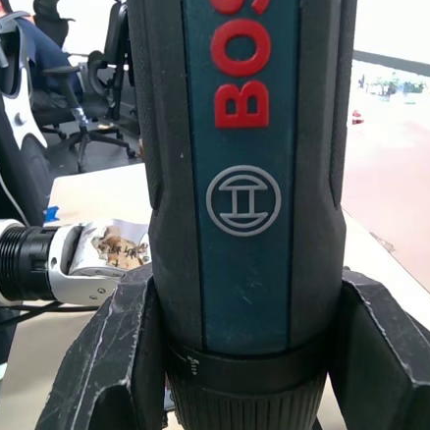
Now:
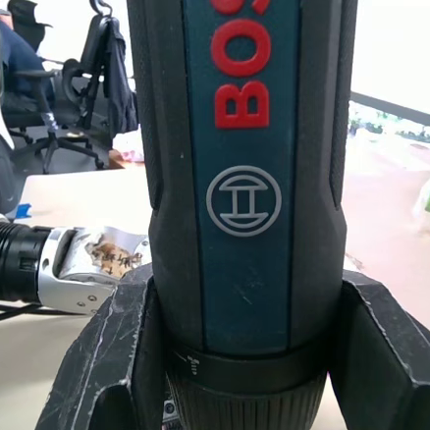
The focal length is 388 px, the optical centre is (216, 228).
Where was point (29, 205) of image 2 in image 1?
[57, 208]
